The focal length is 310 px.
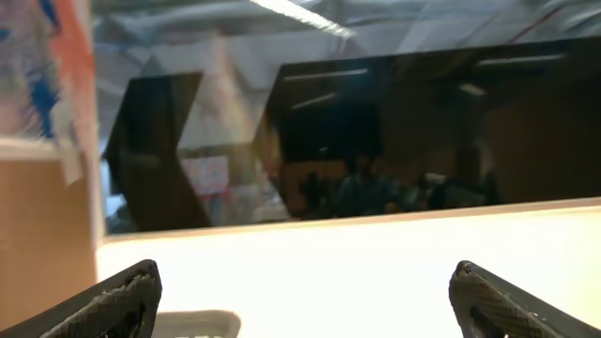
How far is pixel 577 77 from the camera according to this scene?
0.790 meters

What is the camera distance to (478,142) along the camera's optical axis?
797 mm

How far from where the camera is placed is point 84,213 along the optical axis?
73.8 cm

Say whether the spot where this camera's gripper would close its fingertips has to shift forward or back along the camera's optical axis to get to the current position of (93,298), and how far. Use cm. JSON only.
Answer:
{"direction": "back", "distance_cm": 2.4}

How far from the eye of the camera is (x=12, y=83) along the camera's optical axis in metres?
0.591

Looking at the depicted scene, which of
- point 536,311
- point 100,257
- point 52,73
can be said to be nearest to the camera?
point 536,311

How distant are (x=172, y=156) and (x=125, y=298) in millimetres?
796

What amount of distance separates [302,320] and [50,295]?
1.826 feet

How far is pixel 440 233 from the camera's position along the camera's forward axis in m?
0.766

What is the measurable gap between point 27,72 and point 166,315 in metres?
0.571

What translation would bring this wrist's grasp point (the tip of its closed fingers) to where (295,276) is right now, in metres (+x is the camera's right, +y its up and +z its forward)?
(-0.019, -0.237, 0.677)

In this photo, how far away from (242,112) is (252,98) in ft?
0.149

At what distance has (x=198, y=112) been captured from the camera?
816 millimetres

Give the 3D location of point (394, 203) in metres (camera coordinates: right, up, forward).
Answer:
(0.239, -0.088, 0.796)

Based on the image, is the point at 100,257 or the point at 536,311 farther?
the point at 100,257

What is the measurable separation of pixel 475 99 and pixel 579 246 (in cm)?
44.8

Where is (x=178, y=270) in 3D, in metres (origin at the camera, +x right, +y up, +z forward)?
(-0.320, -0.261, 0.782)

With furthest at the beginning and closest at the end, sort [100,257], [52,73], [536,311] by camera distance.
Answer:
[100,257] → [52,73] → [536,311]

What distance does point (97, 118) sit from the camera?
80.5 centimetres

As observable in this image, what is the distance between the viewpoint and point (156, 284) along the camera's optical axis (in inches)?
3.91

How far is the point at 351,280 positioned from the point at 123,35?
2.909ft

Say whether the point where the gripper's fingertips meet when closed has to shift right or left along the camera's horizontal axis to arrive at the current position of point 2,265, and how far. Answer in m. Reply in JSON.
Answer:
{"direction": "left", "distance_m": 0.538}

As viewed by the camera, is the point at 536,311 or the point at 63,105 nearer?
the point at 536,311

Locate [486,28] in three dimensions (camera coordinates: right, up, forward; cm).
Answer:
(48.5, 37.2, 79.7)

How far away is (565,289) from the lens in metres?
0.750

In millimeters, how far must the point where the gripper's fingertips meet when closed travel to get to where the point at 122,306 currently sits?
50
